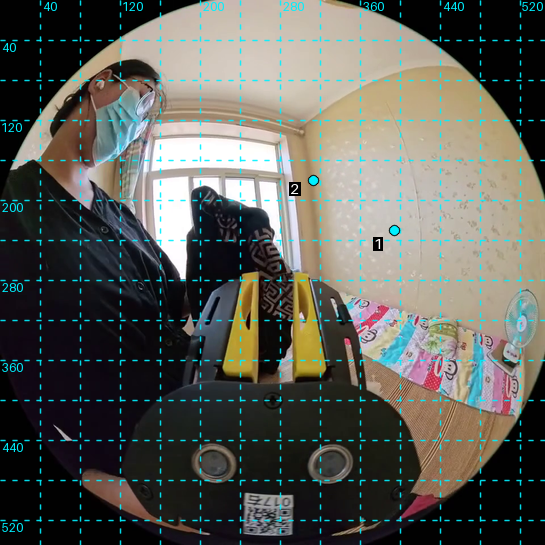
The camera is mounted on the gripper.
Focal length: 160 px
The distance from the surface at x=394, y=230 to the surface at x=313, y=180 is 145 cm.
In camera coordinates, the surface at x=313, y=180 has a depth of 213 cm.
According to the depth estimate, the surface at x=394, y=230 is 132 cm from the camera.
